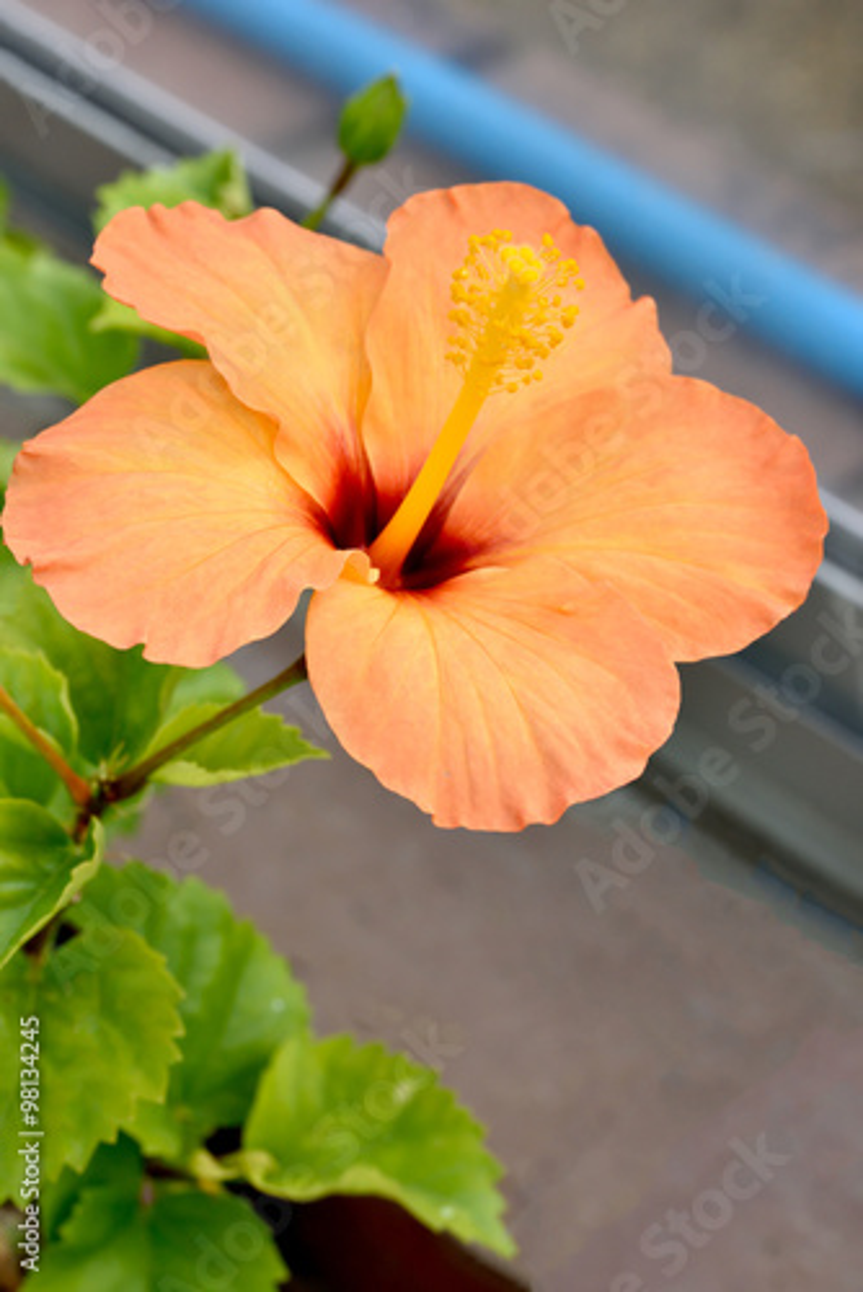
Can you estimate how far the flower stem at (200, 732) is from the yellow stamen tube at (487, 357)? Measure in cm.
That's roughly 7.5 cm.

Given the green leaf at (213, 998) and the yellow stamen tube at (487, 357), return the one closer to the camera.
the yellow stamen tube

Between the green bud at (373, 122) and the orange petal at (492, 691), how far is it? Measure in cm.
It comes to 16.3 cm.

Please report how much more distance separates the camera from point (753, 11) than from the green bud at (373, 122). Measure in cm.
Roughly 8.7 cm farther from the camera.

Depth check: which is nearer the camera, the flower stem at (200, 732) or point (342, 952)?
The flower stem at (200, 732) sits closer.

The orange petal at (492, 691) — depth? Measure in cm.
I'd say 33.0 cm.

